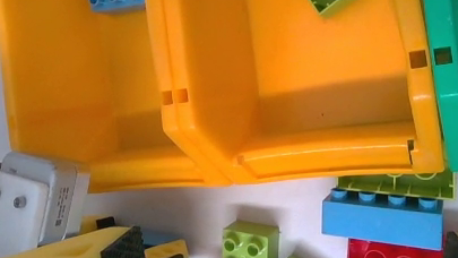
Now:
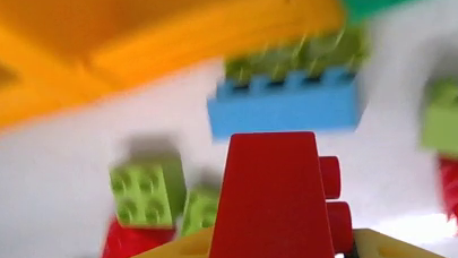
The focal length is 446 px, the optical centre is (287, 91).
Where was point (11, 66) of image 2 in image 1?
[192, 154]
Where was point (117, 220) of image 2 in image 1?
out of view
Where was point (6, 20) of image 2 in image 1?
[202, 126]
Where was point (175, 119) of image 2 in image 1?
[282, 202]
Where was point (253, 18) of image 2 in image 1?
[376, 154]
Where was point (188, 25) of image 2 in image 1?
[324, 148]
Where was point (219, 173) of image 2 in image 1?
[309, 253]
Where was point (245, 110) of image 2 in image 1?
[351, 216]
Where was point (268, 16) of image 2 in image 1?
[387, 155]
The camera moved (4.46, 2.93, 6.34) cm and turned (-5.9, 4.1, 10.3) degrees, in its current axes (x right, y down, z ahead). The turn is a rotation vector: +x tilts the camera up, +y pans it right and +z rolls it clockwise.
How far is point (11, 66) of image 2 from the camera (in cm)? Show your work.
Match in image 1: (192, 154)
Lens distortion: small
Without the rotation = (192, 154) rotated by (5.9, -4.1, -10.3) degrees = (168, 127)
Shift in x = 168 - 11 = 157 px
Pixels from centre = 168 - 287 = -119 px
Depth = (focal length * move right - pixels from centre * move ahead) / shift = (446 * 4.46 - (-119) * 6.34) / 157 = (1989.16 - (-754.46)) / 157 = 2743.62 / 157 = 17.5 cm
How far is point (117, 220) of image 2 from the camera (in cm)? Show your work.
Match in image 1: out of view, so can't triangulate
Estimated depth ~ 23.9 cm
